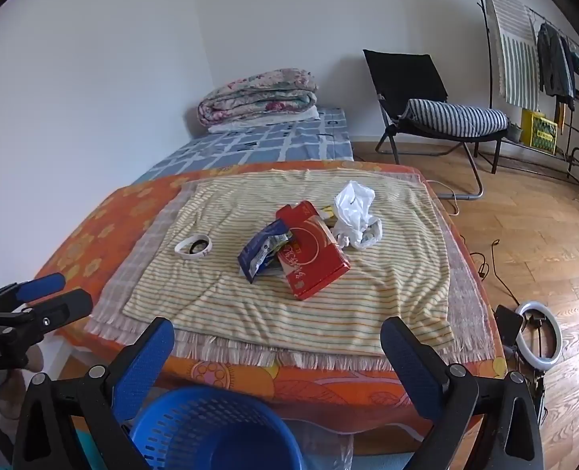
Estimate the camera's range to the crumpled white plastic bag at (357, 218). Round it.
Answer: roughly 35 centimeters
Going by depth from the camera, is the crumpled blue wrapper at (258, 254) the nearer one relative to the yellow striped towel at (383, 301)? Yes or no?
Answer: no
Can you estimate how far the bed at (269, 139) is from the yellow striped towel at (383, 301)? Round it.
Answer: roughly 96 centimeters
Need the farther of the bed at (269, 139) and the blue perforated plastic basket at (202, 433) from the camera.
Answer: the bed
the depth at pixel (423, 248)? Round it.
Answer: roughly 37 centimeters
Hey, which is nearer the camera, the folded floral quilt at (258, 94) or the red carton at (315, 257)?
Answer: the red carton
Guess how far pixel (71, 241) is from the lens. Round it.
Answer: roughly 60 centimeters
